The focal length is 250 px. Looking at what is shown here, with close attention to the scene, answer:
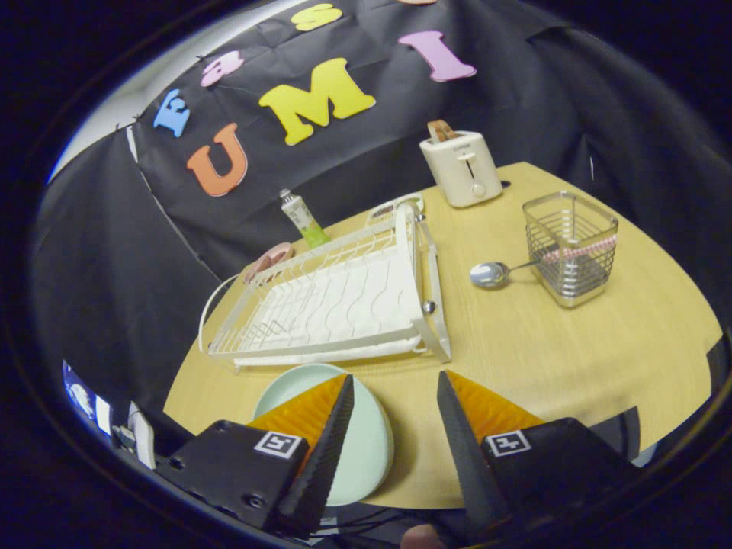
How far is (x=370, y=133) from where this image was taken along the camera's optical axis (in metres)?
0.674

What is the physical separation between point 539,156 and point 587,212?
20.86 inches

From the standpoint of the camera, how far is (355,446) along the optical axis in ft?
0.600

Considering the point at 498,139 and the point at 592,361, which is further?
the point at 498,139

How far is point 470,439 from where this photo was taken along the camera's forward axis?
0.066m

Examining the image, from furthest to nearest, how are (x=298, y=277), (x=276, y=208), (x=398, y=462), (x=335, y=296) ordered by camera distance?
(x=276, y=208)
(x=298, y=277)
(x=335, y=296)
(x=398, y=462)

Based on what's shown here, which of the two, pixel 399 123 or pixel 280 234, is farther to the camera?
pixel 280 234

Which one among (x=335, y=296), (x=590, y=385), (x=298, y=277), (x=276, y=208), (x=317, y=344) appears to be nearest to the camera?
(x=590, y=385)

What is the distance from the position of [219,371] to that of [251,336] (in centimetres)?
13.7

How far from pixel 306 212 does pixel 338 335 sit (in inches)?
17.13

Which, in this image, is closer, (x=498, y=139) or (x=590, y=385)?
(x=590, y=385)

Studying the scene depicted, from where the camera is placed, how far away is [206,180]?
31.18 inches

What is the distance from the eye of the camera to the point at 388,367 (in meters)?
0.259

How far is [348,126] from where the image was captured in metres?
0.666

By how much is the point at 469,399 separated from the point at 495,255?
27.5 centimetres

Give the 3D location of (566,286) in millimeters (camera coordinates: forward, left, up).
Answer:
(188, -203, -12)

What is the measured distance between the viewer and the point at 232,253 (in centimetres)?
103.6

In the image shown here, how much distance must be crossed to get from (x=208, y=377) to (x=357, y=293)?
44.9cm

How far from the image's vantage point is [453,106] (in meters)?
0.562

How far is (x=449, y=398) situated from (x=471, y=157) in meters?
0.465

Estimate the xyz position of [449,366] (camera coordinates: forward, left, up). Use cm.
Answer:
(21.7, -8.0, -10.4)

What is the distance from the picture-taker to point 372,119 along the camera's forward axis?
2.097 ft

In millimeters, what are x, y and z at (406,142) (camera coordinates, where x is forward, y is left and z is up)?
(682, -114, 495)
